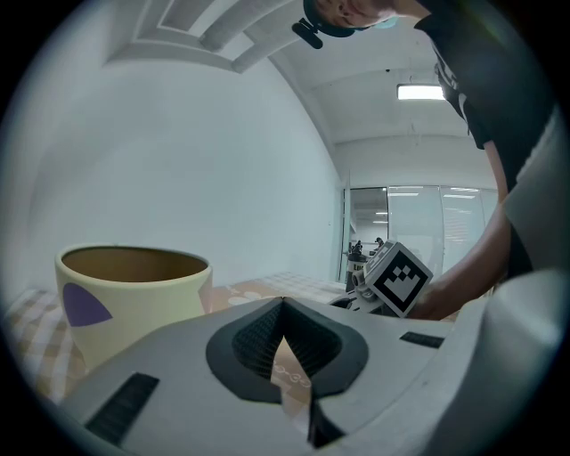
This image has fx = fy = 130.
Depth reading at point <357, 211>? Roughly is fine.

2973 millimetres, roughly.

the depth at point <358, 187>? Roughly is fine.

I'd say 2562 millimetres.

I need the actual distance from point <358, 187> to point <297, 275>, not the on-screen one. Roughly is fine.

Roughly 2544 millimetres.

